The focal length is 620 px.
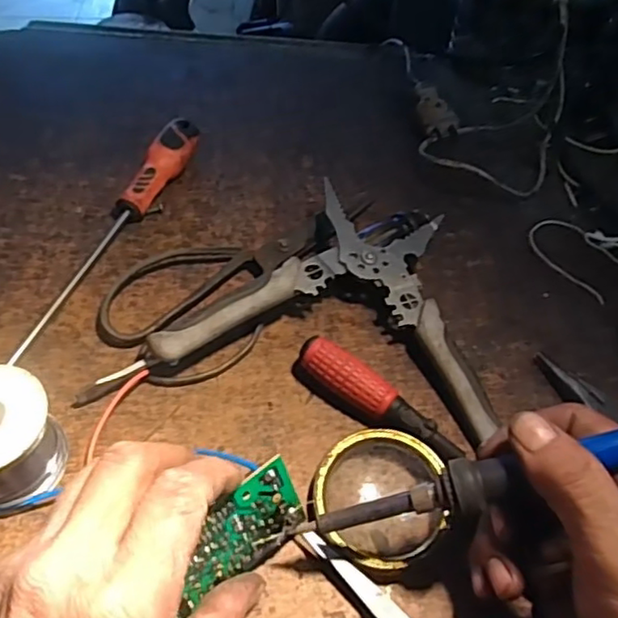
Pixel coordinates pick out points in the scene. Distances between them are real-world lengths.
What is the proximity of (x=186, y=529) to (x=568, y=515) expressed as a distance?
0.456 feet

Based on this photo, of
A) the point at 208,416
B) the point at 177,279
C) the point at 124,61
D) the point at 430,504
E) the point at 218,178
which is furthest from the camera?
the point at 124,61

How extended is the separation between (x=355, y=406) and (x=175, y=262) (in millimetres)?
154

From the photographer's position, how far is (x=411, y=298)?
0.380 metres

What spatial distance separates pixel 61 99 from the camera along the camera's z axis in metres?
0.505

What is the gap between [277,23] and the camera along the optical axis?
2.010m

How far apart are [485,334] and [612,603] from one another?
0.639ft

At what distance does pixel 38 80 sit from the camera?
20.34 inches

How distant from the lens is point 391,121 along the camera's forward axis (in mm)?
535

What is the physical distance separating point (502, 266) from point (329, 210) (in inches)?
5.22

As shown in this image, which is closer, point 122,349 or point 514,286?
point 122,349

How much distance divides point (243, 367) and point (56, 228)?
166 millimetres

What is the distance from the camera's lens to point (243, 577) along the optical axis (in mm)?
275

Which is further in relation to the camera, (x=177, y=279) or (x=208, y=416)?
(x=177, y=279)

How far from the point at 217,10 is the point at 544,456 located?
77.09 inches

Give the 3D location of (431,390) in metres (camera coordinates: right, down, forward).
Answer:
(0.071, 0.047, 0.364)

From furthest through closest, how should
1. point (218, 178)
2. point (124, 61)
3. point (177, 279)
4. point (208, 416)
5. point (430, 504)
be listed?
point (124, 61), point (218, 178), point (177, 279), point (208, 416), point (430, 504)

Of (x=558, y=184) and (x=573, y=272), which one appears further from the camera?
(x=558, y=184)

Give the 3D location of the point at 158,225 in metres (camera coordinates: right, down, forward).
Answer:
(-0.103, -0.058, 0.426)

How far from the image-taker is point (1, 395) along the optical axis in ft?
0.932

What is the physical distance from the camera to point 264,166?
478 mm

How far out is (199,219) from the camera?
1.418ft

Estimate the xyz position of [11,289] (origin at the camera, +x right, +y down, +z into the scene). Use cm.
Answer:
(-18.1, -1.2, 38.0)
